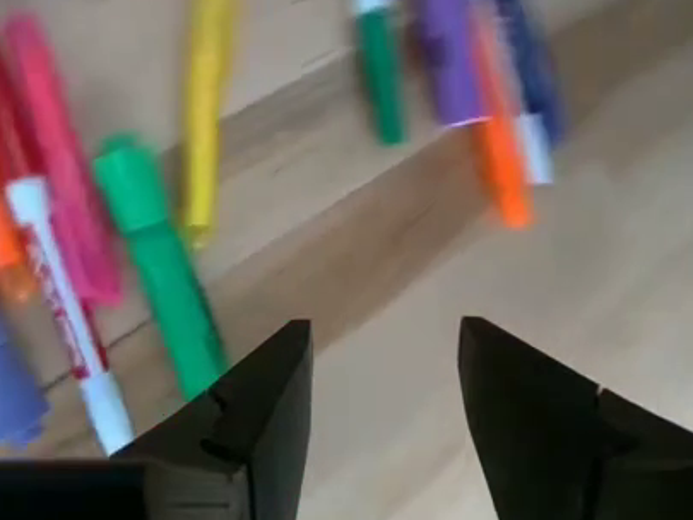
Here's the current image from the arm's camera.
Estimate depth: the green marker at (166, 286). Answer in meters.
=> roughly 0.168 m
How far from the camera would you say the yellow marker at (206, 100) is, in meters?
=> roughly 0.175 m
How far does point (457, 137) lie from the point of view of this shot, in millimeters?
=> roughly 218 mm
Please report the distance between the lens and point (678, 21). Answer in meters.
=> roughly 0.260 m
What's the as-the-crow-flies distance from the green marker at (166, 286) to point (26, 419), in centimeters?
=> roughly 5.3 cm
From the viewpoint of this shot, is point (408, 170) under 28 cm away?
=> yes
